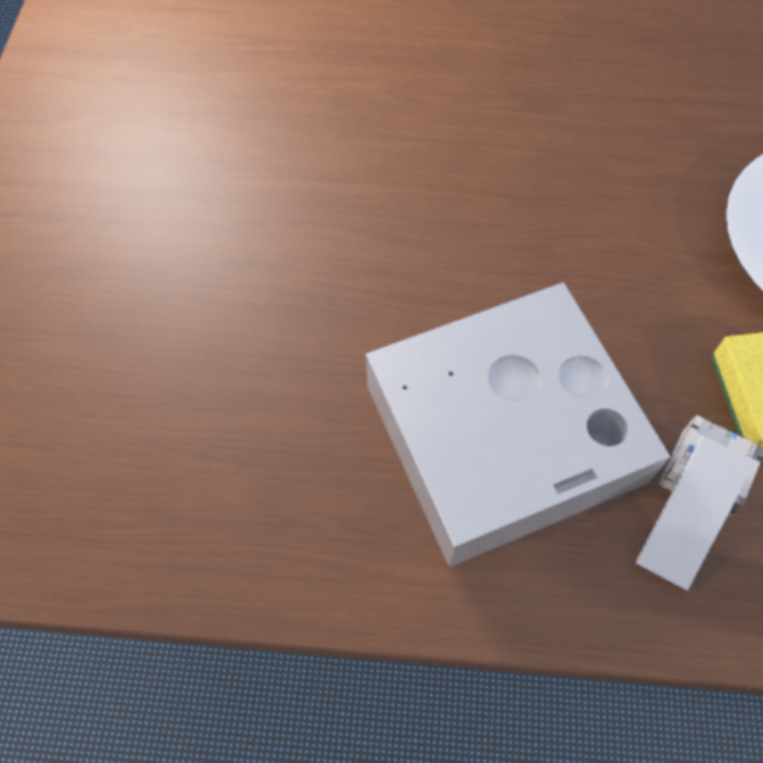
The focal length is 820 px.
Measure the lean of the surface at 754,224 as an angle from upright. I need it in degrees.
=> 68
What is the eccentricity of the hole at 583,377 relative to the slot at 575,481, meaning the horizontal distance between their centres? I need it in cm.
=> 10
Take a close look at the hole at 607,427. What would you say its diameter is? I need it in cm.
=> 3
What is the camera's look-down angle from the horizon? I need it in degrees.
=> 63
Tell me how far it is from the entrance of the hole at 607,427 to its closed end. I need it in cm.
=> 4
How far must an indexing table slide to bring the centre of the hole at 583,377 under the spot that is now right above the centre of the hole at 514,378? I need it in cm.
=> 6
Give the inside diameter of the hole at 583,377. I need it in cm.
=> 4
